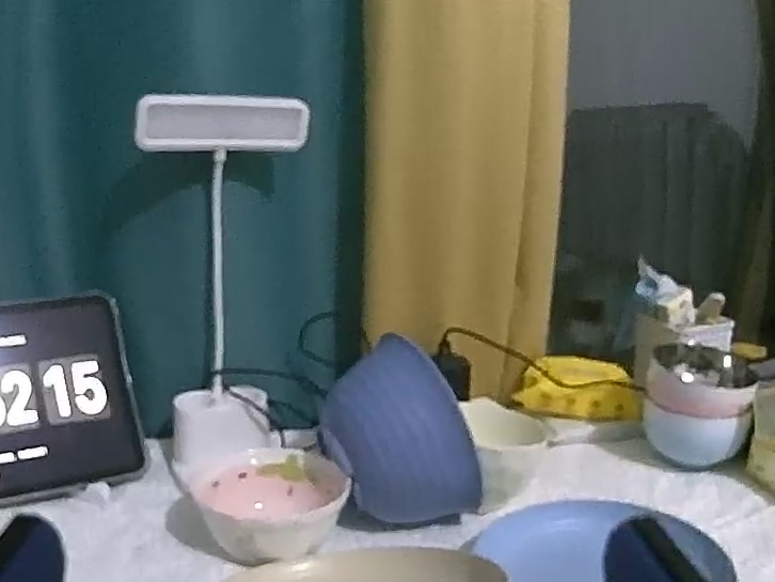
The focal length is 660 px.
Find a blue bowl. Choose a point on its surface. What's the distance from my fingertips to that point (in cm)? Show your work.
Where the fingertips would meet: pixel (326, 510), depth ~ 13.1 cm
Blue bowl: pixel (394, 427), depth ~ 46.8 cm
Ahead = object depth - fingertip depth = 46.8 - 13.1 = 33.7 cm
Right of the fingertips ~ 4.8 cm
Down from the fingertips ~ 2.8 cm
Straight-line distance = sqrt(ahead**2 + right**2 + down**2) = sqrt(33.7**2 + 4.8**2 + 2.8**2) = 34.2 cm
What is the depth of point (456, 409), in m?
0.46
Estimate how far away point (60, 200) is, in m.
0.60
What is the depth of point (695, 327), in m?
0.69
